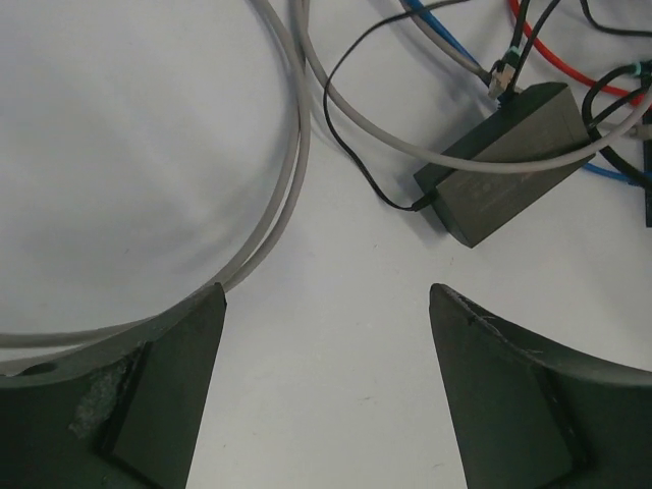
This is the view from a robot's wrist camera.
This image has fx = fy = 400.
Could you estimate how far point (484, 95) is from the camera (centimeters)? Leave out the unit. 31.5
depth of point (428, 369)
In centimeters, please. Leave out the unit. 29.7
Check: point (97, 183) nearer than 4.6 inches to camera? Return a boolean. false
